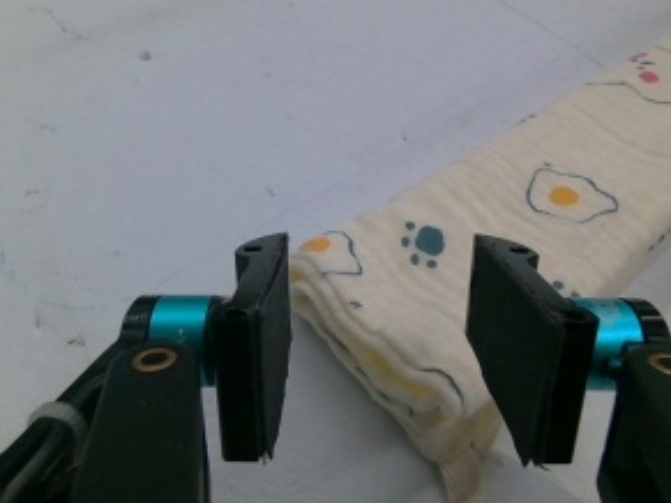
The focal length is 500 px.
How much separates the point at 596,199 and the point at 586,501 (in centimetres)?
9.6

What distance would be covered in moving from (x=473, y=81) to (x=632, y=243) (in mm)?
120

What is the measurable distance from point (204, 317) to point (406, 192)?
11.0 cm

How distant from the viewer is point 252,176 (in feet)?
0.648

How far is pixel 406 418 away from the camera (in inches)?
5.30

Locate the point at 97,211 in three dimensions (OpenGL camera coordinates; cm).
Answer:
(-8.7, 1.5, -18.1)

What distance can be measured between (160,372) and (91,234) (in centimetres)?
12.9

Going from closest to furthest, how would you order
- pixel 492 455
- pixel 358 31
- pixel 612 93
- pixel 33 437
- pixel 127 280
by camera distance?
pixel 33 437 < pixel 492 455 < pixel 127 280 < pixel 612 93 < pixel 358 31

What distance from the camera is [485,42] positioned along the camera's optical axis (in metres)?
0.268

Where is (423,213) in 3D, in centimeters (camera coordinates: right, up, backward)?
(2.9, 1.3, -16.7)

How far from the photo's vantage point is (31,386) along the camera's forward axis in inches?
5.67

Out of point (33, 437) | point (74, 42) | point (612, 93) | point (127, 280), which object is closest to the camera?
point (33, 437)

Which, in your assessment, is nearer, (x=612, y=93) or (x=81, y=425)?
(x=81, y=425)

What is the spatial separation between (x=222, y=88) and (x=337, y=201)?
0.081 m

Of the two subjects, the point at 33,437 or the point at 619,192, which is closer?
the point at 33,437

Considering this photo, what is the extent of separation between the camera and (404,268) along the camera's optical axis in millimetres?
152

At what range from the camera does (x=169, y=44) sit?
24.0 cm

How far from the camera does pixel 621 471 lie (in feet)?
0.228

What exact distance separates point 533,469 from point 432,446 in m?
0.034

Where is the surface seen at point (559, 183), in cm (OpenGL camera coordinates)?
(7.9, 2.4, -17.7)

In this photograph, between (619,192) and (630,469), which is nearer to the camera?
(630,469)

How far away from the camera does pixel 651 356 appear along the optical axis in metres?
0.069

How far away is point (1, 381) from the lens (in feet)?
0.472
